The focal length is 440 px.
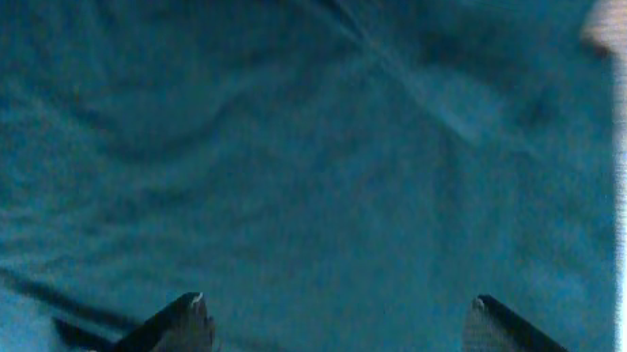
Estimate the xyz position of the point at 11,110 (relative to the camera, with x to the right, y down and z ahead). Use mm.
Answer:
(-195, -43, 293)

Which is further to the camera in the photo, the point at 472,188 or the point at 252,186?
the point at 252,186

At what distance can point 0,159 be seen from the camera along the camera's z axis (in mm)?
313

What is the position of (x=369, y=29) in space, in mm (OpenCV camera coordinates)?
(22, -59, 173)

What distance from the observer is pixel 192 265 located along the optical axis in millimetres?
265

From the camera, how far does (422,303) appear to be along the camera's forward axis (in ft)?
0.670

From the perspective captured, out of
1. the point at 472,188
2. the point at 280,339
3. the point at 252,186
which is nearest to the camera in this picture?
the point at 472,188

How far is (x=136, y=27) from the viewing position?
22.7 cm

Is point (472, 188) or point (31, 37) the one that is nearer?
point (472, 188)

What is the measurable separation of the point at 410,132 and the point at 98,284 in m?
0.243

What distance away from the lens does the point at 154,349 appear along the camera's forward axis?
0.235 ft

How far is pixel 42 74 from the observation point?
26.8cm

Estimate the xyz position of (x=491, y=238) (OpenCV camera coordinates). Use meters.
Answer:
(0.074, 0.026, 0.180)

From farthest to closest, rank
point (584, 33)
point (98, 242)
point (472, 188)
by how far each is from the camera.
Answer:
point (98, 242) > point (472, 188) > point (584, 33)

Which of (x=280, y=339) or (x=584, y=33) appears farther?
(x=280, y=339)

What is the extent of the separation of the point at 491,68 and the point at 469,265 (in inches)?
3.30

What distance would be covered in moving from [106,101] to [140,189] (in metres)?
0.053

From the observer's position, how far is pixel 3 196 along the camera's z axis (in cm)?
32.2

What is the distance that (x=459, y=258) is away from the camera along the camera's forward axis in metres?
0.189

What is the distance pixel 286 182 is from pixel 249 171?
2.1 centimetres

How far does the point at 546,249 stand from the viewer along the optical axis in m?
0.172

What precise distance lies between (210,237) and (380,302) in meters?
0.100

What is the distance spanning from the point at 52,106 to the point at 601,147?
28.9cm
